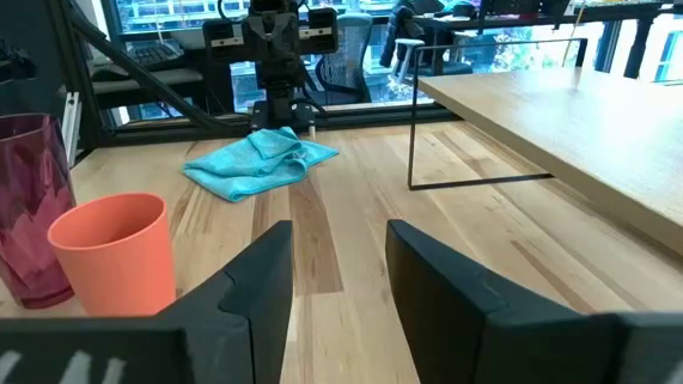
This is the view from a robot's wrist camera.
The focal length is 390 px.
What is the full left/right, up/down, forward/back move of the jaws toward the orange cup?
1: right 0.145 m, down 0.098 m, forward 0.123 m 2: right 0.145 m, up 0.098 m, forward 0.123 m 3: left 0.145 m, up 0.098 m, forward 0.123 m 4: left 0.145 m, down 0.098 m, forward 0.123 m
-> 4
